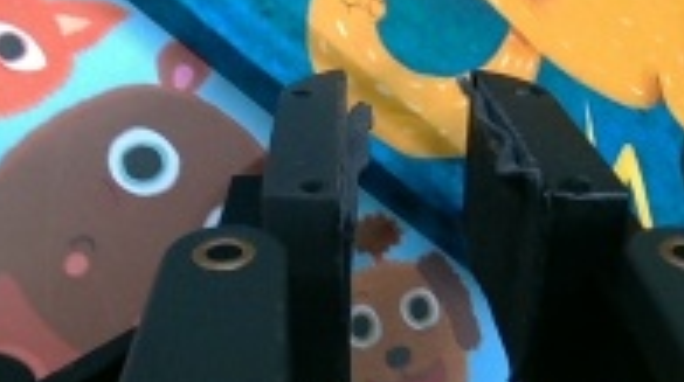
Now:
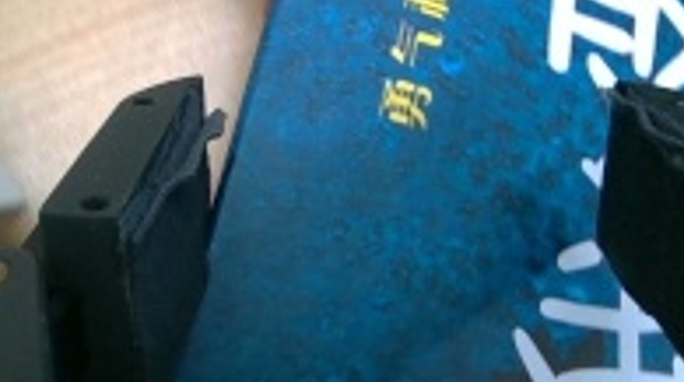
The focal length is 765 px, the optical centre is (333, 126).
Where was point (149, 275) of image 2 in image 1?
on the gripper
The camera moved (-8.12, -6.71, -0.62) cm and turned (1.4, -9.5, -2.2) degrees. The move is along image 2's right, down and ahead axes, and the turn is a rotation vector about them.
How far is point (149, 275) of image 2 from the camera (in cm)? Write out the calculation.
Same point in image 1: it moves with the camera, so can't triangulate
Estimated depth ~ 7.2 cm
